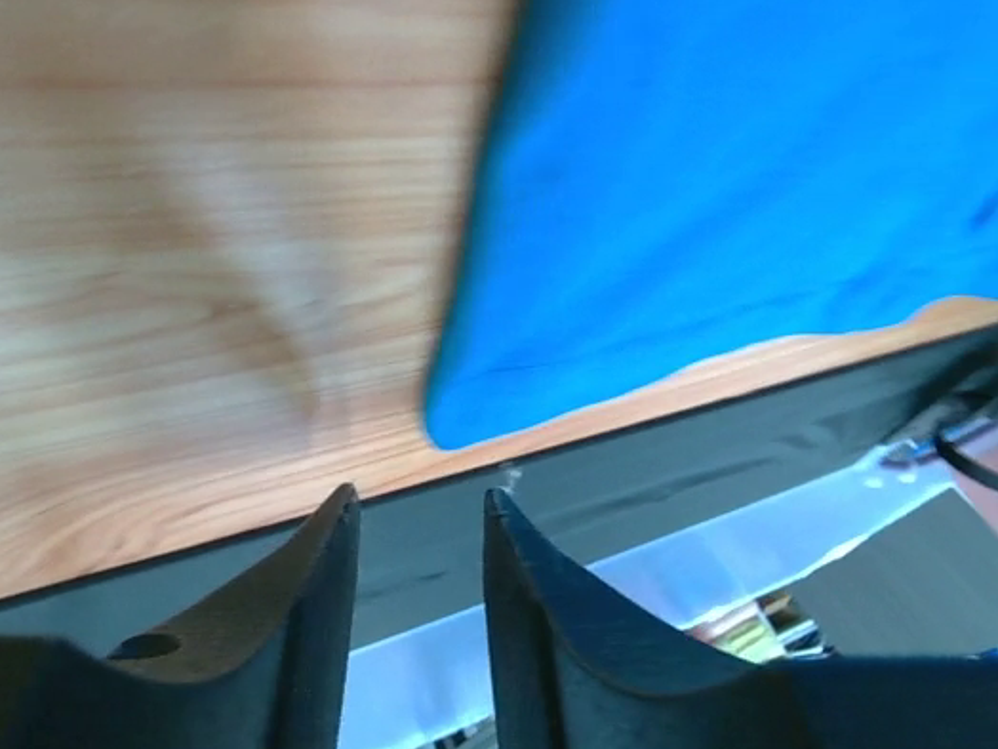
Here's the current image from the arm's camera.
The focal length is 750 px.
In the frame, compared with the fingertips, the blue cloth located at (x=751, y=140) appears higher.
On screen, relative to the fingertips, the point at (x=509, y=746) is lower.
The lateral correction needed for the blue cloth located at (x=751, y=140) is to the right.
